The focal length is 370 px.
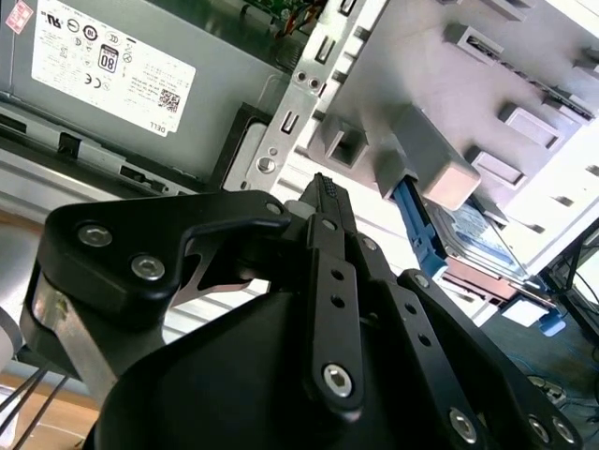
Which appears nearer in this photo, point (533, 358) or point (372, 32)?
point (372, 32)

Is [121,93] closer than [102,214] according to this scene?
No

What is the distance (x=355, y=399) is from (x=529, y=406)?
0.046 metres

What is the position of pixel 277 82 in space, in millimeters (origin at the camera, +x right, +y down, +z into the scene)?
(-11, -71, 188)

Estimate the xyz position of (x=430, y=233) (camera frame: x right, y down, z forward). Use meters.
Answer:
(0.095, 0.008, 0.265)

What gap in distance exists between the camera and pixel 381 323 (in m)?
0.094

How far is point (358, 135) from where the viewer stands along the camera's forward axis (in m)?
0.344

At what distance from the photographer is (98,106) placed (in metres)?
0.197

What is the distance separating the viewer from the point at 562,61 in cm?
31.4

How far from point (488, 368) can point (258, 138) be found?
0.146 metres

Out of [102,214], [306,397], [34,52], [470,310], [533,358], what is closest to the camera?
[306,397]

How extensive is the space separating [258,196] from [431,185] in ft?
0.493

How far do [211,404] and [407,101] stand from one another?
13.12 inches

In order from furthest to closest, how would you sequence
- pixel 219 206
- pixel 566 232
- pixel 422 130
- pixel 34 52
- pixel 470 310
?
pixel 470 310
pixel 566 232
pixel 422 130
pixel 34 52
pixel 219 206

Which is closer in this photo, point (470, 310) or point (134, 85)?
point (134, 85)

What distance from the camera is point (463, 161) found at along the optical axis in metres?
0.232

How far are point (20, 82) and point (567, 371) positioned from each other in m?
2.241

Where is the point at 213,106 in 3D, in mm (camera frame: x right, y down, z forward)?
(-45, -62, 196)

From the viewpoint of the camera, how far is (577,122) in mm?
340

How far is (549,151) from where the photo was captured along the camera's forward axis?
355mm

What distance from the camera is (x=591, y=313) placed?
44.13 inches

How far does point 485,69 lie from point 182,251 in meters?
0.334

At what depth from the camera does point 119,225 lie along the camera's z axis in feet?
0.264
